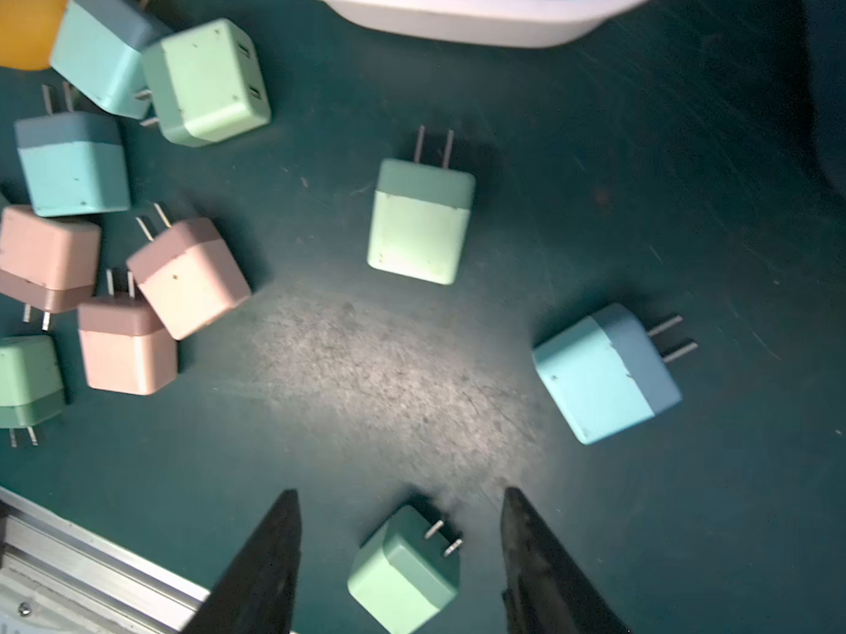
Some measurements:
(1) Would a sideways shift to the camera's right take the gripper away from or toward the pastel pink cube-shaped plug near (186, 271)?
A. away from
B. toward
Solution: A. away from
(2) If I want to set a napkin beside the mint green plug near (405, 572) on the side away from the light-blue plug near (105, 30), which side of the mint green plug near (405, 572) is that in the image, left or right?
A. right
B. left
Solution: A. right
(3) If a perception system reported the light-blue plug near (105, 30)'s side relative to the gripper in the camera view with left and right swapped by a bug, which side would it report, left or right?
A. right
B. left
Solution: A. right
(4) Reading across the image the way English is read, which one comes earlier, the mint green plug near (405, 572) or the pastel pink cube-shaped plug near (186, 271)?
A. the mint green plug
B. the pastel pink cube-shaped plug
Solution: B. the pastel pink cube-shaped plug
